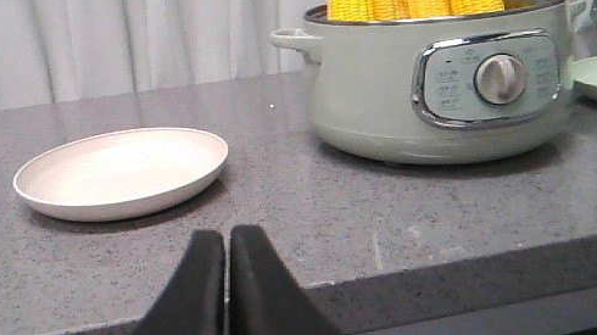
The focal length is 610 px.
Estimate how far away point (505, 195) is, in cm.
47.0
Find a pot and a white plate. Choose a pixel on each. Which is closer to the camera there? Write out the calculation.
Pot: at (466, 88), depth: about 47.6 cm
White plate: at (124, 173), depth: about 59.0 cm
Compare the depths: 47.6 < 59.0
Answer: pot
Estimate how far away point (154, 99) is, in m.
0.91
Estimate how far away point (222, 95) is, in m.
0.89
